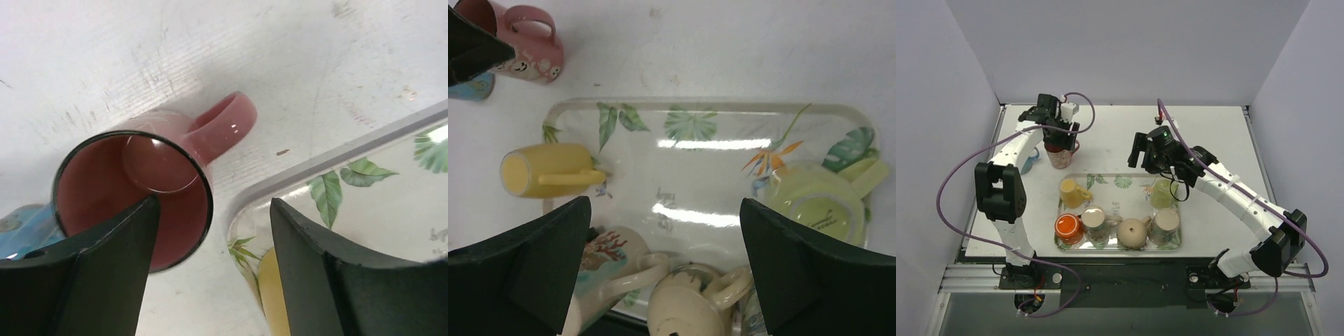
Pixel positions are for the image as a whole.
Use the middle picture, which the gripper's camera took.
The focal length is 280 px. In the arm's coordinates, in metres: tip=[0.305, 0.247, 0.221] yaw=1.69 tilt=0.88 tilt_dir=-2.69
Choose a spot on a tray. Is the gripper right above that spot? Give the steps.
Tray: at (665, 203)
Going straight down, the gripper lands at: (728, 174)
Error right in the picture ≈ -0.085 m
Error up in the picture ≈ -0.042 m
Picture right, in the arm's axes = (cos(yaw), sin(yaw)) = (cos(1.69), sin(1.69)) = (-0.119, 0.993)
Picture up, in the arm's axes = (-sin(yaw), cos(yaw)) = (-0.993, -0.119)
Move = error right · picture right + error up · picture up = -0.085 · (-0.119, 0.993) + (-0.042) · (-0.993, -0.119) = (0.052, -0.079) m
Target = tip + move = (0.305, 0.247) + (0.052, -0.079) = (0.357, 0.168) m
Length of the move = √(0.052² + (-0.079)²) = 0.095 m
Lined up (within 0.02 m)? 0.095 ≥ 0.02, so no
